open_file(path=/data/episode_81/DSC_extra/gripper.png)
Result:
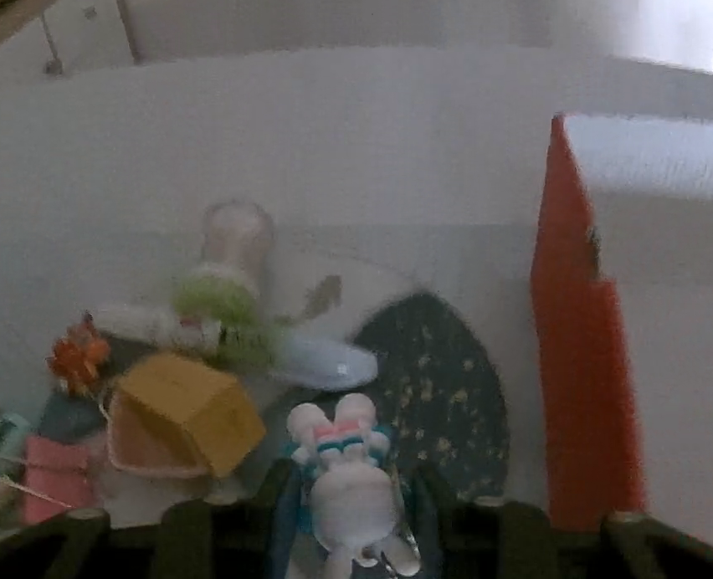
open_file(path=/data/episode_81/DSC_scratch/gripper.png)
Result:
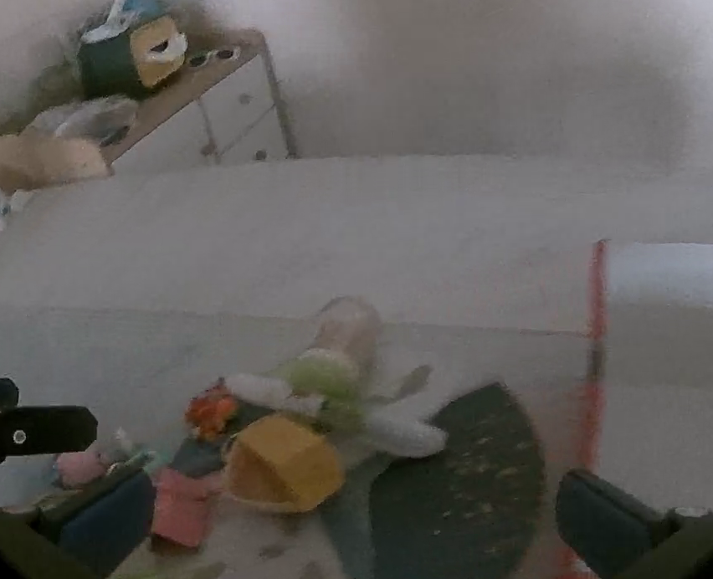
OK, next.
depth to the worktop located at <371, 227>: 60.0 centimeters
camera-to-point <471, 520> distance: 32.3 centimeters
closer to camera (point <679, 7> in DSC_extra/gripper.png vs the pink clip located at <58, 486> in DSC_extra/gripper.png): The pink clip located at <58, 486> in DSC_extra/gripper.png
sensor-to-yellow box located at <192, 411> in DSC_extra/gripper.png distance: 24.2 centimeters
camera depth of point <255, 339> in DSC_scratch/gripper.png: 49.5 centimeters
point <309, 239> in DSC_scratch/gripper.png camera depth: 60.3 centimeters
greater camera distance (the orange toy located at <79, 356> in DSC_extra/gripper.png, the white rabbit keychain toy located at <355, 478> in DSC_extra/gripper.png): The orange toy
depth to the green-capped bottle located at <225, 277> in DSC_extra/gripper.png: 31.9 centimeters
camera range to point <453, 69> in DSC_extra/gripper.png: 55.2 centimeters
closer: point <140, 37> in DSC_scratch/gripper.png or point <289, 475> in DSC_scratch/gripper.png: Point <289, 475> in DSC_scratch/gripper.png
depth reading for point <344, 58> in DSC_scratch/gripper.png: 129.8 centimeters
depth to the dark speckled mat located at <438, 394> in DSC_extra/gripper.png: 30.0 centimeters
